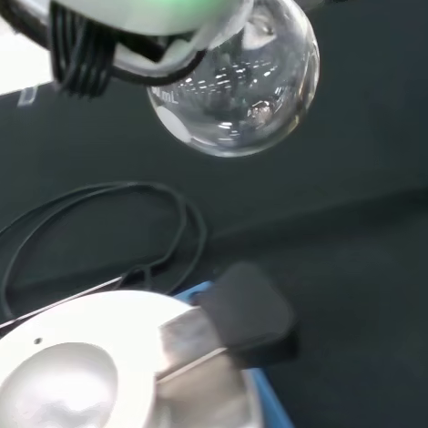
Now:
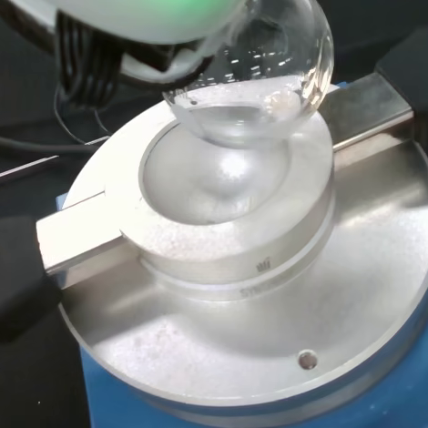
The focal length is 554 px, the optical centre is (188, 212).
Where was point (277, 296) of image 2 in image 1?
out of view
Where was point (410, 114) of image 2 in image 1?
[220, 349]
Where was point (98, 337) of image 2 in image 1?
out of view
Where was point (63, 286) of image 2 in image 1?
out of view
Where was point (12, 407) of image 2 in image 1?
out of view
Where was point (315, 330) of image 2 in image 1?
out of view
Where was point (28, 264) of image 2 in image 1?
out of view
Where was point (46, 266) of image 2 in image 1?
out of view
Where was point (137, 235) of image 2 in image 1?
out of view
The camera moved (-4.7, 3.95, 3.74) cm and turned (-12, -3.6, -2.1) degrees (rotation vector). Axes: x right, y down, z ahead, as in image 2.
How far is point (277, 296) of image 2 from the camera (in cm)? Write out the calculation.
Same point in image 1: out of view, so can't triangulate
Estimated depth ≈ 17.9 cm
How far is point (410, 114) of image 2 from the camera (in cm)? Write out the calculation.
Same point in image 1: (220, 349)
Lens distortion: small
Corrected for the turn = (220, 349) rotated by (12, 3.6, 2.1) degrees = (251, 232)
Parallax in x = 251 - 410 = -159 px
Pixels from centre = 251 - 188 = 63 px
Depth = (focal length * move right - pixels from centre * move ahead) / parallax = (554 * (-4.7) - 63 * 3.74) / (-159) = (-2603.8 - 235.62) / (-159) = -2839.42 / (-159) = 17.9 cm
